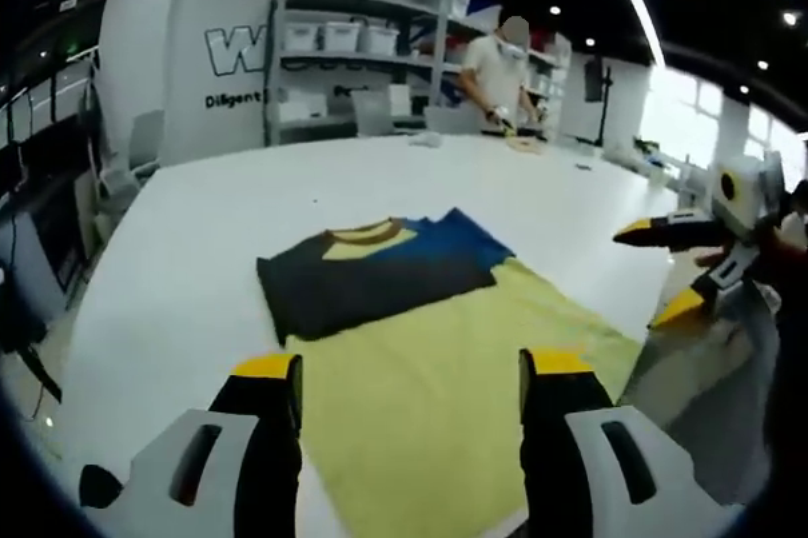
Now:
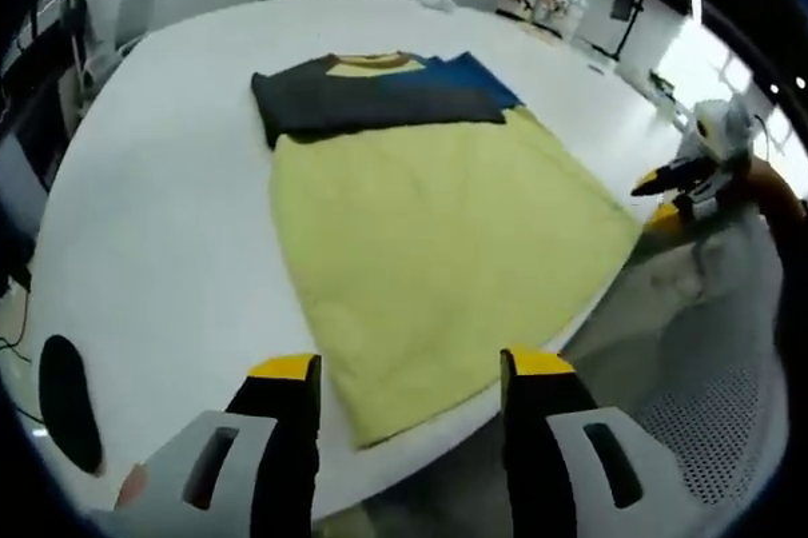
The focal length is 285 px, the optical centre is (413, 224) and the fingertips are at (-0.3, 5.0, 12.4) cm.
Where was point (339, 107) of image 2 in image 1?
[339, 300]
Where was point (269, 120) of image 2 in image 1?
[276, 316]
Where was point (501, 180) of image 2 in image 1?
[494, 351]
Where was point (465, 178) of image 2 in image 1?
[459, 358]
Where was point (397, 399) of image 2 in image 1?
out of view
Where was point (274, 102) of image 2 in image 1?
[279, 296]
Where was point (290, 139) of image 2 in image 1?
[298, 338]
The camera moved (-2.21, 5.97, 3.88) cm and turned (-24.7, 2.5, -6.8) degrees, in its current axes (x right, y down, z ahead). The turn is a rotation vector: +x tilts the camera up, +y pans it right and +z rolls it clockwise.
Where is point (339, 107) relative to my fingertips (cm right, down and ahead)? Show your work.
In image 1: (339, 300)
Lens distortion: too large to triangulate
Depth ≈ 26.5 cm
Right of the camera ≈ -7.5 cm
Down from the camera ≈ -11.9 cm
Offset = (right, down, depth) − fingertips = (-7.5, -11.9, 26.5) − (-0.3, 5.0, 12.4) = (-7.2, -16.9, 14.1) cm
Would closing now pinch that exact spot? no
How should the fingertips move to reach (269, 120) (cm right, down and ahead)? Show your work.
In image 1: (276, 316)
Lens distortion: too large to triangulate
Depth ≈ 22.8 cm
Right of the camera ≈ -13.4 cm
Down from the camera ≈ -9.7 cm
Offset = (right, down, depth) − fingertips = (-13.4, -9.7, 22.8) − (-0.3, 5.0, 12.4) = (-13.1, -14.7, 10.4) cm
Would closing now pinch that exact spot? no
